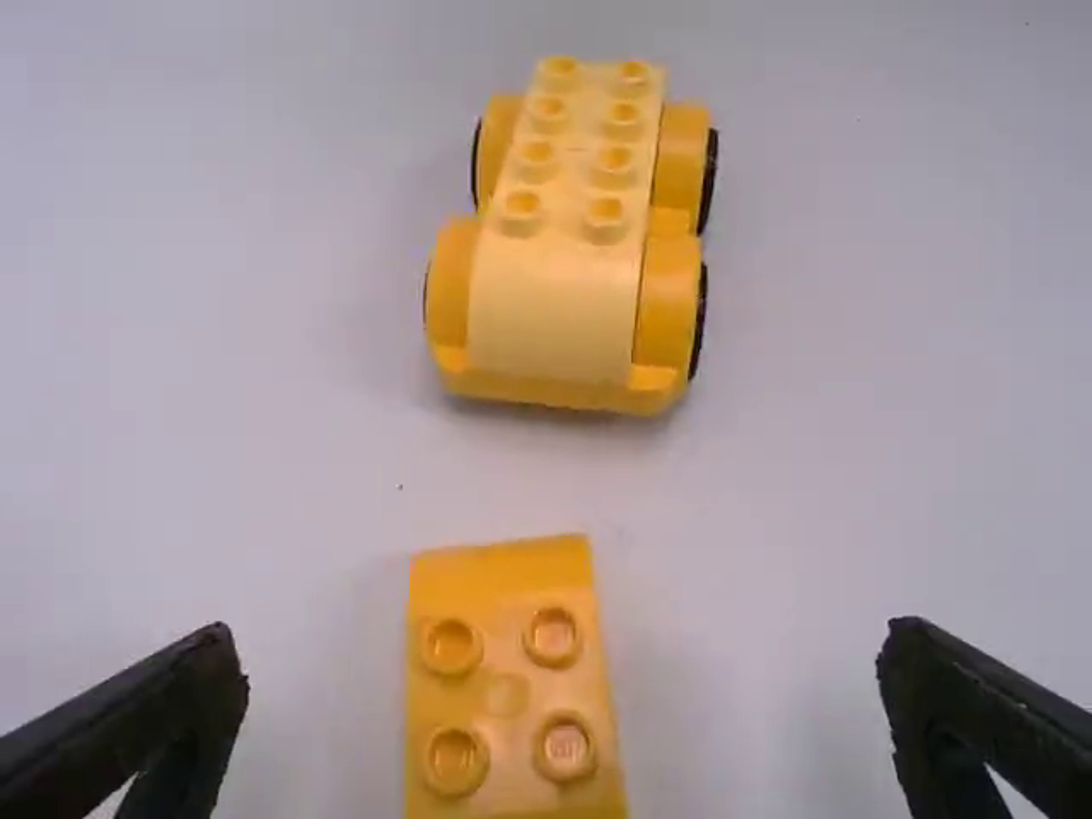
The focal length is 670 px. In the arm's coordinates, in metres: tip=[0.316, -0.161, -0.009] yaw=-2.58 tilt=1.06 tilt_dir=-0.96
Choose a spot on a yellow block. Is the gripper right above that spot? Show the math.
Yellow block: pixel (509, 715)
Where the gripper would land: (570, 674)
Gap right in the image ≈ -0.010 m
Gap up in the image ≈ -0.006 m
Image right, in the arm's axes = (cos(yaw), sin(yaw)) = (cos(-2.58), sin(-2.58)) = (-0.846, -0.533)
Image up, in the arm's axes = (-sin(yaw), cos(yaw)) = (0.533, -0.846)
Move = gap right * image right + gap up * image up = -0.010 * (-0.846, -0.533) + (-0.006) * (0.533, -0.846) = (0.005, 0.010) m
New position = tip + move = (0.316, -0.161) + (0.005, 0.010) = (0.321, -0.151) m
Distance to move = sqrt(0.005^2 + 0.010^2) = 0.011 m
Lined up (within 0.02 m)? 0.011 < 0.02, so yes
